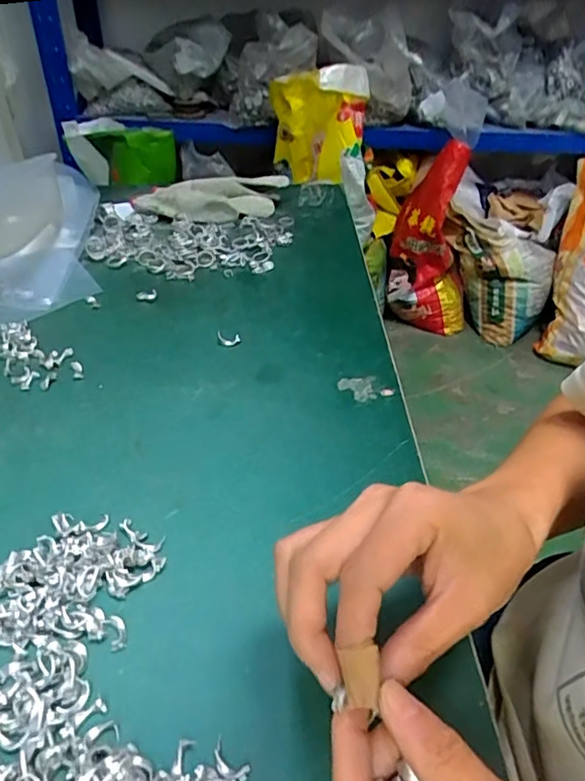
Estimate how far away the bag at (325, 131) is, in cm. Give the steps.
Edges: (331, 65), (331, 183)
Physical size ≈ 34.4 cm
Apparent size = 183 - 65 = 118 px
Focal length ≈ 550 px
Distance from the camera = focal length × physical size / apparent size = 550 × 34.4 / 118 = 160.3 cm
